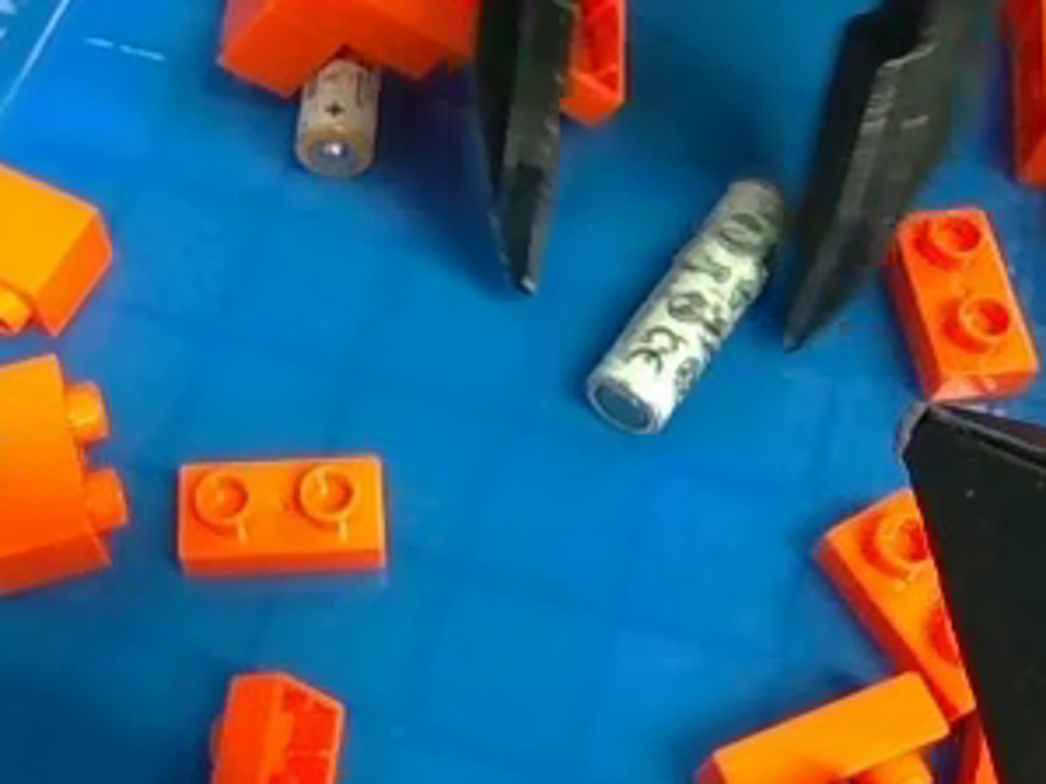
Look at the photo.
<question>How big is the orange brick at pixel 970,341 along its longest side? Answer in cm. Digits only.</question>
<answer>2.9</answer>
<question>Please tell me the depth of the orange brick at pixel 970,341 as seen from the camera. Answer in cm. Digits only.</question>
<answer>20.1</answer>
